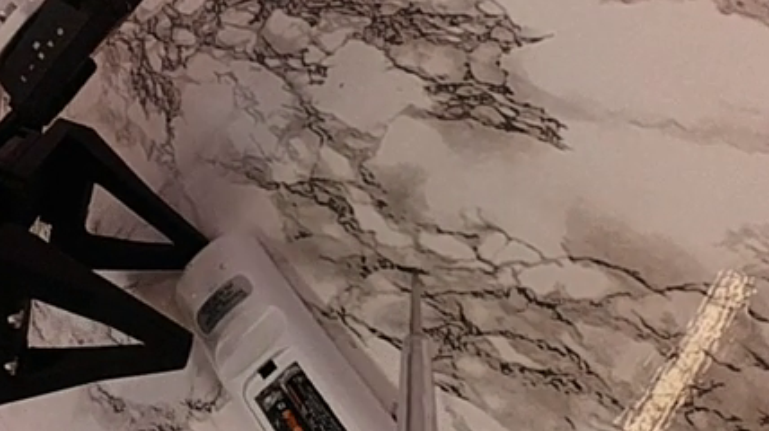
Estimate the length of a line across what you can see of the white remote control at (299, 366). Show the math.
Real span ~ 4.1 cm
Edges: (244, 409), (333, 341)
Span in the image = sqrt((333 - 244)**2 + (409 - 341)**2) = 112 px
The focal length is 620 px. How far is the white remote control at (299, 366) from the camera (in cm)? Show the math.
Distance from the camera = focal length * real span / span in the image = 620 * 4.1 / 112 = 22.7 cm
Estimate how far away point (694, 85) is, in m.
0.230
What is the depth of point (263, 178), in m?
0.281
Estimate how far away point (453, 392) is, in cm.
21.3
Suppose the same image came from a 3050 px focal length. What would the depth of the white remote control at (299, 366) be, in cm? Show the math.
Distance from the camera = focal length * real span / span in the image = 3050 * 4.1 / 112 = 111.7 cm
